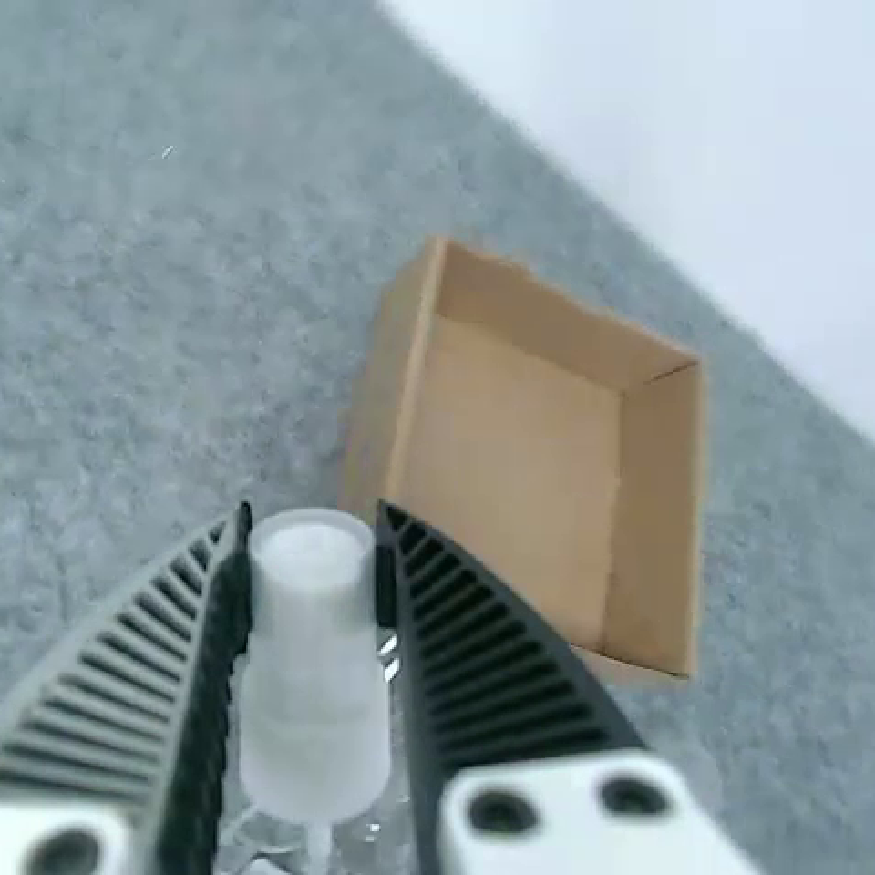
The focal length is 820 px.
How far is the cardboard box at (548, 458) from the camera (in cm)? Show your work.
Real span ≈ 16.0 cm
Endpoints: (365, 369), (699, 532)
Span in the image = √((699 - 365)² + (532 - 369)²) = 372 px
Distance = focal length · real span / span in the image = 820 · 16.0 / 372 = 35.3 cm
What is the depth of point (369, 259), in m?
0.347
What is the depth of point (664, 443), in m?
0.379
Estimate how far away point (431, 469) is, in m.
0.349
